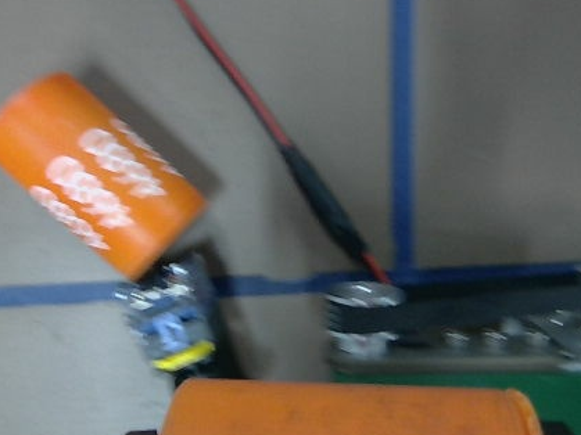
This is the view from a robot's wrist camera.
Looking at this photo, what's the depth of pixel (250,398), in metres? No need to be exact. 0.15 meters
the camera and pixel (452,28) less than 0.15 meters apart? (yes/no) no
Distance, pixel (339,245) to pixel (569,288), in metres? No need to be exact. 0.10 meters
Compute the depth of pixel (35,112) in camera coordinates. Report lengths in metres. No need to be exact. 0.27 meters
depth of pixel (259,421)
Report lengths in metres. No need to be exact. 0.14 meters
Any idea how far pixel (297,209) is from pixel (35,112), in metres? No need to be exact. 0.12 meters
What's the depth of pixel (339,245) in this frame, in metres? No need to be exact. 0.29 meters
What's the z-distance of pixel (297,209) from the camera, in metres? No need to be exact. 0.29 meters
